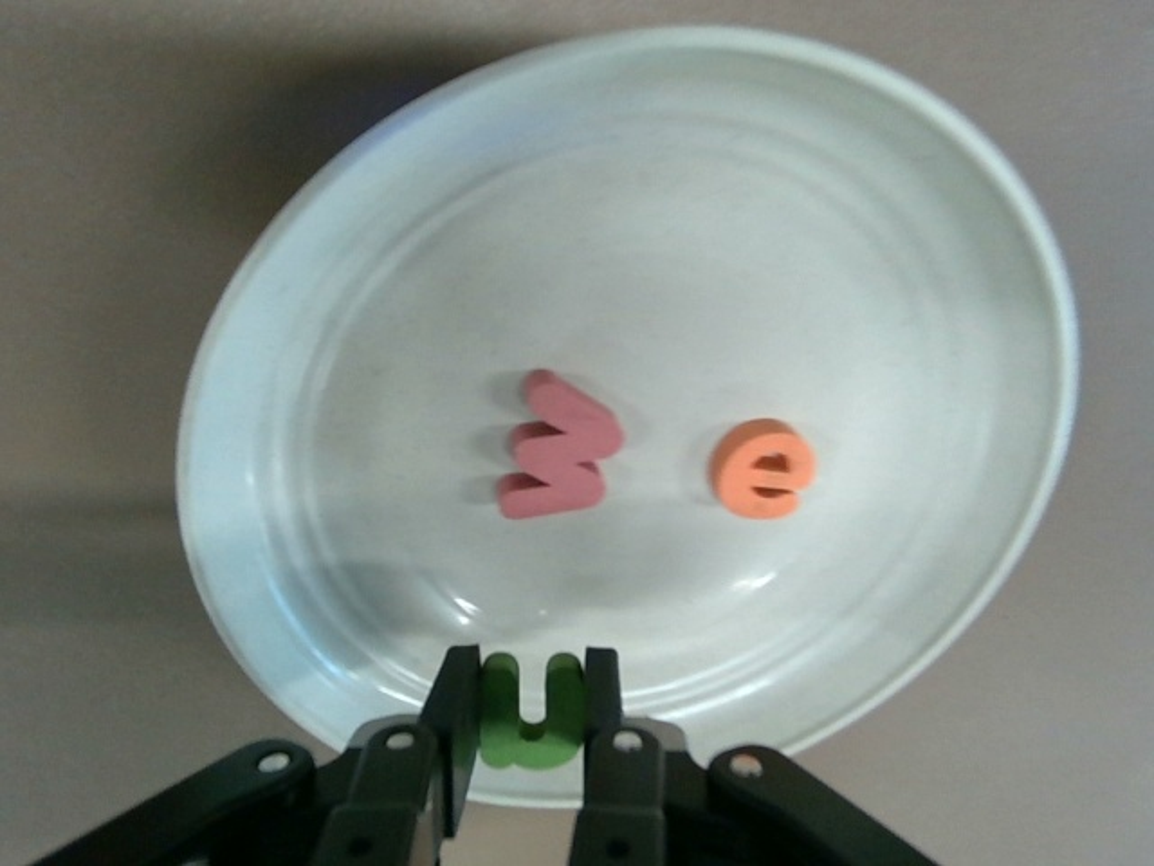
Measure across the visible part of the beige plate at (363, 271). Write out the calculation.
Real span ≈ 19.0 cm
Opposite edges: (190, 376), (1075, 406)
Apparent span = √((1075 - 190)² + (406 - 376)²) = 886 px
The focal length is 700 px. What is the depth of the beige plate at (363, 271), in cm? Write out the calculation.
Depth = focal length × real span / apparent span = 700 × 19.0 / 886 = 15.0 cm
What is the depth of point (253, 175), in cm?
13.6
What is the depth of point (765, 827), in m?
0.098
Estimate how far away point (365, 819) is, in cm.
9.3
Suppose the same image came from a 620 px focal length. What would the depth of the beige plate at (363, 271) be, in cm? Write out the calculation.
Depth = focal length × real span / apparent span = 620 × 19.0 / 886 = 13.3 cm
